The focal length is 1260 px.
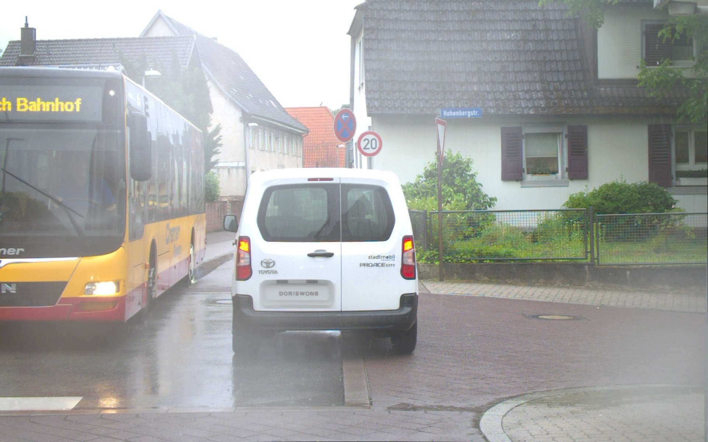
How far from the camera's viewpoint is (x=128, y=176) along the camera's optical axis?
1365 cm

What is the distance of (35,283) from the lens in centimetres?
1225

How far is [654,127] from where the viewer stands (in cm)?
2988

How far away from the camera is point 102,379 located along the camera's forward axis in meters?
12.3

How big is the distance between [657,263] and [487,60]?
1049 centimetres

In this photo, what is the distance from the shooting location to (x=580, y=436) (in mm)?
8268

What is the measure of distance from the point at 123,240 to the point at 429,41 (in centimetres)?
1963

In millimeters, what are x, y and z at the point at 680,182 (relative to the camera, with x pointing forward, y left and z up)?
(29799, -7746, 803)

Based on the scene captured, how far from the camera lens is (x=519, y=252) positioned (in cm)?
2034

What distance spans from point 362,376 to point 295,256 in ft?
4.08

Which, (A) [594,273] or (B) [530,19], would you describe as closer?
(A) [594,273]

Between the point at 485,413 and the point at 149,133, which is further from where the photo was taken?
the point at 149,133

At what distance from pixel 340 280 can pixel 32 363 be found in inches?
126

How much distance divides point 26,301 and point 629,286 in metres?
10.5

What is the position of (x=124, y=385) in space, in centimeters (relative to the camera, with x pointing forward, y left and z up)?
(1239, 222, -165)

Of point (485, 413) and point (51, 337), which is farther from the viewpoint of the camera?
point (51, 337)

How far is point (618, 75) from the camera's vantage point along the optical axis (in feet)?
99.3

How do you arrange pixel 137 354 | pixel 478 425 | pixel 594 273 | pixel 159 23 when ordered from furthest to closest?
pixel 159 23, pixel 594 273, pixel 137 354, pixel 478 425

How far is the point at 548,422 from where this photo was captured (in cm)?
897

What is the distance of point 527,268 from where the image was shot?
2002cm

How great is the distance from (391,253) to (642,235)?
16.5m

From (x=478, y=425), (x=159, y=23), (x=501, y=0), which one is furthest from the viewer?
(x=159, y=23)

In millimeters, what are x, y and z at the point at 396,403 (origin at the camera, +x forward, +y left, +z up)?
(9613, -344, -1411)
